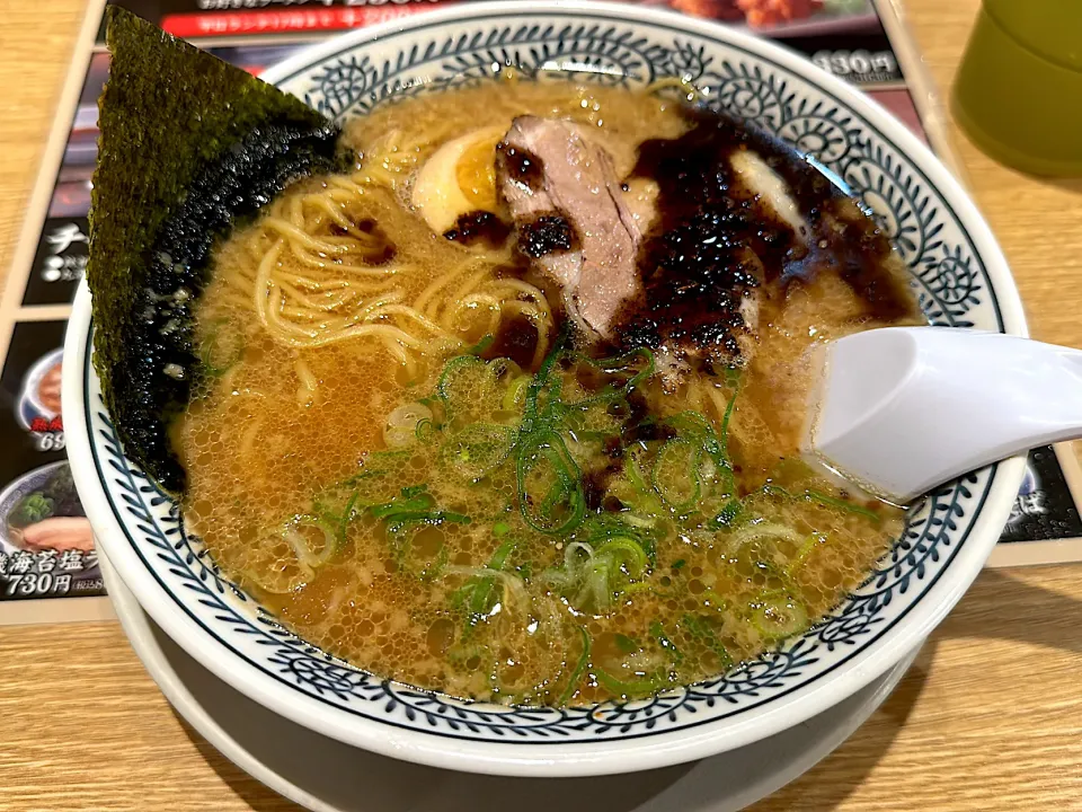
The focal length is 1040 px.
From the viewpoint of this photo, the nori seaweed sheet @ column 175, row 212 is 9.5 inches away.
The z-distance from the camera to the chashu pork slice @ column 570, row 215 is 10.1 inches.
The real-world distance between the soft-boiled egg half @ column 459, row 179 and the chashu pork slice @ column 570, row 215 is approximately 1.2 inches.
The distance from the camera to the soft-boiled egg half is 10.5 inches.
